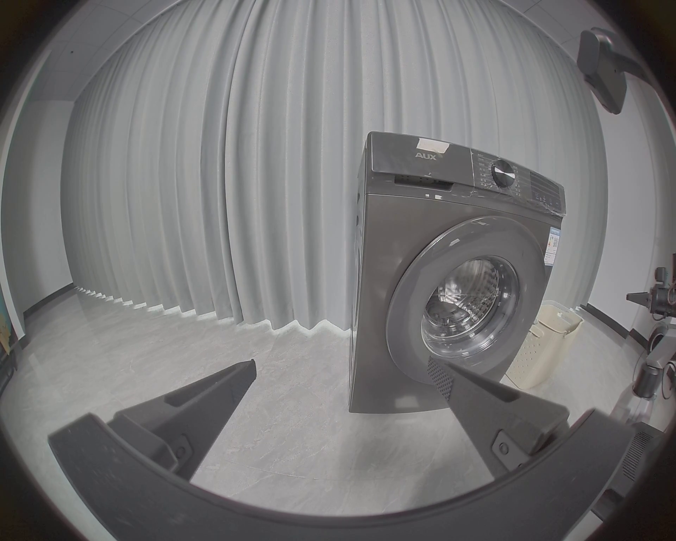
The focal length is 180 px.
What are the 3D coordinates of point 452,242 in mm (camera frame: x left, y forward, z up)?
(-247, 348, 60)

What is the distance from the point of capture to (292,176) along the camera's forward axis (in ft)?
2.564

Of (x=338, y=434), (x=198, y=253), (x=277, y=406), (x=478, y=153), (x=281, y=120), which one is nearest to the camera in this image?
(x=478, y=153)

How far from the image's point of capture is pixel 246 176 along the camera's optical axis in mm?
789

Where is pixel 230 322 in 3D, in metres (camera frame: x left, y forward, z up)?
(0.691, 1.062, -0.340)

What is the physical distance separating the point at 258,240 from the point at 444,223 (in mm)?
828

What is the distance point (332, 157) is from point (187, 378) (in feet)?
3.987

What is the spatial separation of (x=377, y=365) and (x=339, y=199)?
2.241ft

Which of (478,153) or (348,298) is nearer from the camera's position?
(478,153)

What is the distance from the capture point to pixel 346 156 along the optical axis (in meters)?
0.725

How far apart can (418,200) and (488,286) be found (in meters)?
0.383

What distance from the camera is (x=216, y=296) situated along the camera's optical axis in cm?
97.8

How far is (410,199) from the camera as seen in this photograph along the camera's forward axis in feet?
1.059

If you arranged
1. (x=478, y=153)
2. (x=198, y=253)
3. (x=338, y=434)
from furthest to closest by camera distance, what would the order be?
(x=198, y=253) → (x=338, y=434) → (x=478, y=153)

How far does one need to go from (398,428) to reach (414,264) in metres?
0.590

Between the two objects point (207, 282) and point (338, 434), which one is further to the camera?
point (207, 282)

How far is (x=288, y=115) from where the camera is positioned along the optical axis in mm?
682

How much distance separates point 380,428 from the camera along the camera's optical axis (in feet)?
1.657

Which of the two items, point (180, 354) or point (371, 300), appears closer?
point (371, 300)

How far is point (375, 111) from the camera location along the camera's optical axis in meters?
0.662

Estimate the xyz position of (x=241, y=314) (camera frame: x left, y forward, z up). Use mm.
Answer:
(577, 1014, -268)

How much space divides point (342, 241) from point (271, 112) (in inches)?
28.35

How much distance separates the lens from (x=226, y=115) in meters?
0.642
